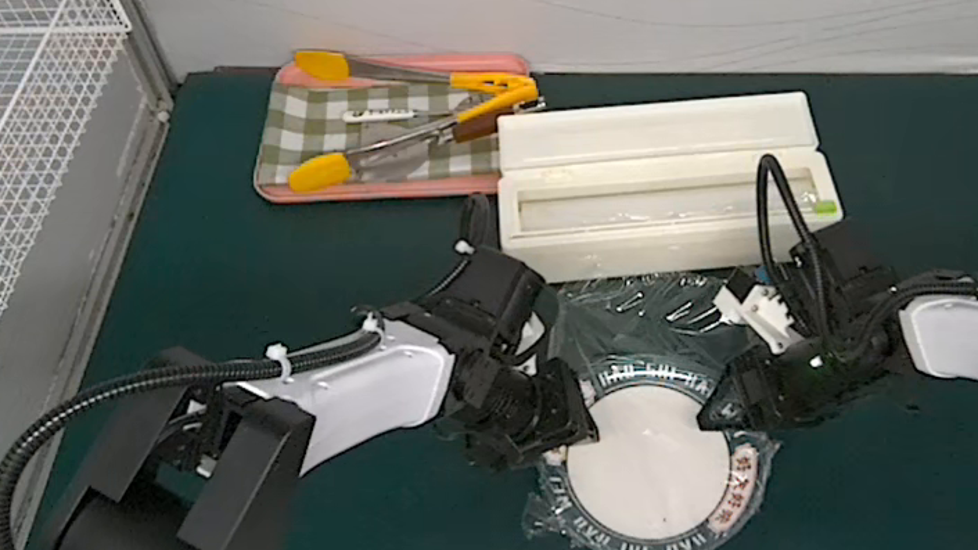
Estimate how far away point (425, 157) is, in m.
1.146
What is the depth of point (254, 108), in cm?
117.9
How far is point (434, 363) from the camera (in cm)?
66.0
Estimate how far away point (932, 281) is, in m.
0.741
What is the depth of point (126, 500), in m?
0.480
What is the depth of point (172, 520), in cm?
48.4
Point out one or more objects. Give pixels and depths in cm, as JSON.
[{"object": "pink tray checkered cloth", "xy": [385, 130], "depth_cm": 117.2}, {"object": "yellow handled tongs", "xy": [477, 103], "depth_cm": 116.4}]
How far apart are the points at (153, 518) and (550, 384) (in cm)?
39.6
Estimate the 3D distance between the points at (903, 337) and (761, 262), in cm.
19.9
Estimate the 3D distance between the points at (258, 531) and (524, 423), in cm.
35.2
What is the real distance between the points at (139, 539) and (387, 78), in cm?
80.6
